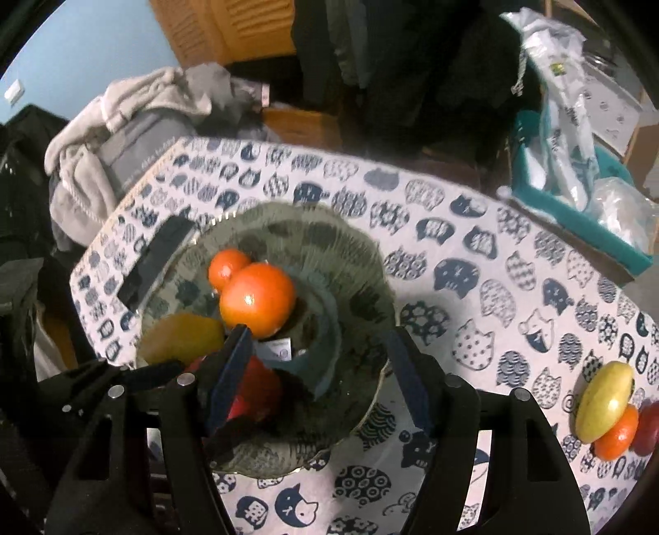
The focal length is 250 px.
**Question:** What's the camera depth reading for pixel (355, 311) (centimetres)? No need to be exact.
**Answer:** about 22 cm

**Question:** Please determine how far apart pixel (178, 293) and pixel (156, 286) are. (Unit: centimetres) No need to be exact.
**Answer:** about 4 cm

**Question:** what's the real distance pixel (315, 387) to pixel (506, 105)
(Unit: centimetres) No need to be exact.
**Answer:** about 52 cm

**Question:** Need the farther of pixel (322, 403) and pixel (178, 293) from the camera.
**Answer:** pixel (178, 293)

**Question:** Range to pixel (315, 387) (centimetres)? No need to be exact.
**Answer:** about 19 cm

**Question:** Which is closest to the camera between pixel (156, 286) and pixel (192, 145)?
**Answer:** pixel (156, 286)

